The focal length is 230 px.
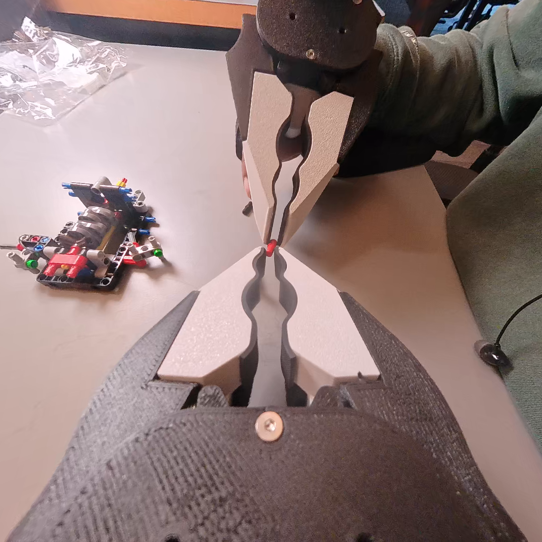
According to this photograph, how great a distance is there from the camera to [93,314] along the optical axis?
0.172 meters

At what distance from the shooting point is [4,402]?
0.141 metres

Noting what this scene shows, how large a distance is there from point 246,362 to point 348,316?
0.040m

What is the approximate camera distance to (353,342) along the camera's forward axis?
74 millimetres

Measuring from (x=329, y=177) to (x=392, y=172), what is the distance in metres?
0.188

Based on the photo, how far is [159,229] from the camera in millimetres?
219

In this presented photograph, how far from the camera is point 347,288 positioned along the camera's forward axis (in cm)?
19.6

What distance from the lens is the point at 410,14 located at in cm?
69.1

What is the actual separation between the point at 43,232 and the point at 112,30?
53.0cm

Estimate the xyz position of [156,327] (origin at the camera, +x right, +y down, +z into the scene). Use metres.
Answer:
(-0.040, 0.020, 0.079)

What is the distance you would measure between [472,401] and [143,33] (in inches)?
30.19

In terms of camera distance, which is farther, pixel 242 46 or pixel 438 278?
pixel 438 278

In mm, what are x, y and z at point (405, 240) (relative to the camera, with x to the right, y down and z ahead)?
(134, -31, 228)

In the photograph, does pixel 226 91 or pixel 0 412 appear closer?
pixel 0 412

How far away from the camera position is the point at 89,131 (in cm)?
29.7

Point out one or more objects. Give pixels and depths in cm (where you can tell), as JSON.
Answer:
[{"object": "partly built lego model", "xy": [88, 243], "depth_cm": 17.3}, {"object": "small red pin", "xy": [271, 246]}, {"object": "grey table", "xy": [146, 132], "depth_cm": 30.3}]

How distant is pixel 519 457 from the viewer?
0.459 feet

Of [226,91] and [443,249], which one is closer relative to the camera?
[443,249]
